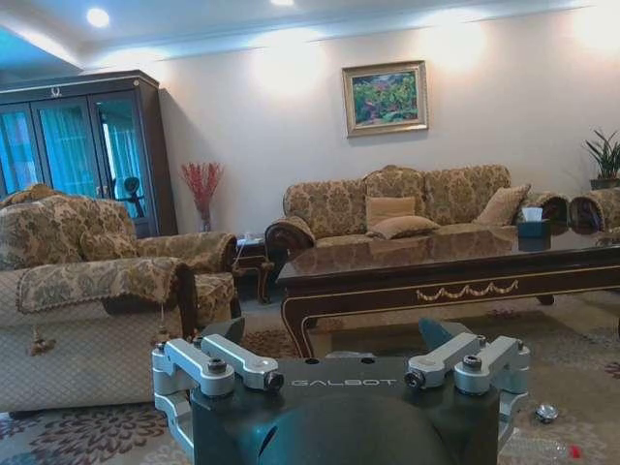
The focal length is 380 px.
Estimate the camera's range to the point at (238, 115). A rough figure will do.
=> about 3.9m
From this vantage point, how far off is the point at (583, 102)? A rough figure will do.
=> about 3.8m
camera distance: the point at (229, 119) less than the point at (43, 409)? (Y/N)
=> N
